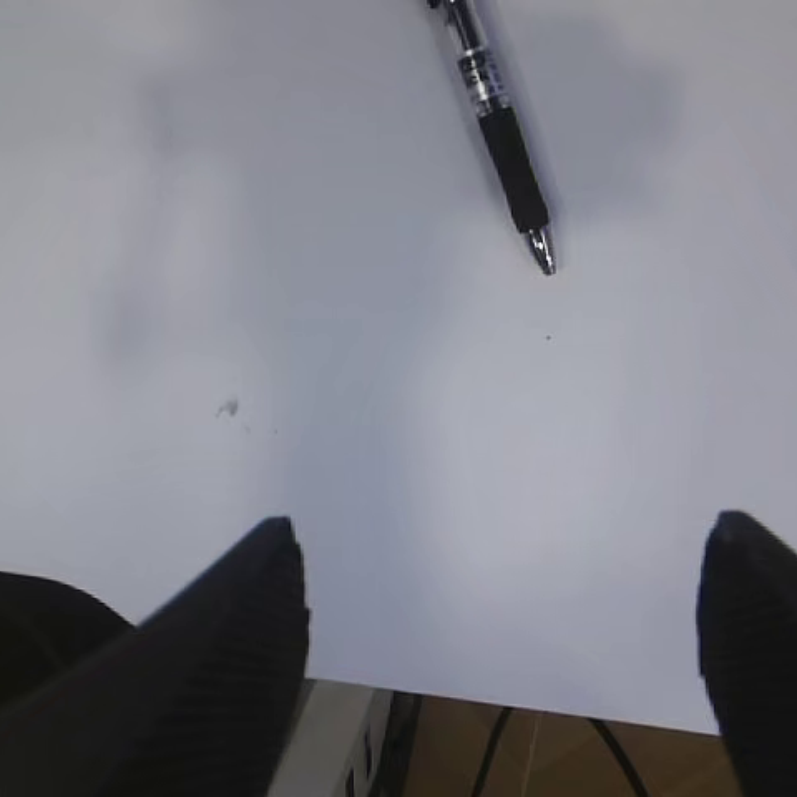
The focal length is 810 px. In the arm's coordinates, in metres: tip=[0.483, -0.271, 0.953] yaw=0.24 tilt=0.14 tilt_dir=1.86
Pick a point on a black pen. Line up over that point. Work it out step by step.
Black pen: pixel (497, 120)
Spot straight below the gripper: (492, 308)
Offset right in the image ≈ 0.001 m
Offset up in the image ≈ 0.060 m
Image right, in the arm's axes = (cos(yaw), sin(yaw)) = (cos(0.24), sin(0.24)) = (0.971, 0.238)
Image up, in the arm's axes = (-sin(yaw), cos(yaw)) = (-0.238, 0.971)
Move = offset right × image right + offset up × image up = 0.001 × (0.971, 0.238) + 0.060 × (-0.238, 0.971) = (-0.013, 0.058) m
Goal = tip + move = (0.483, -0.271) + (-0.013, 0.058) = (0.470, -0.213) m
Distance to move = √((-0.013)² + 0.058²) = 0.059 m
Lined up already (within 0.02 m)? 0.059 ≥ 0.02, so no
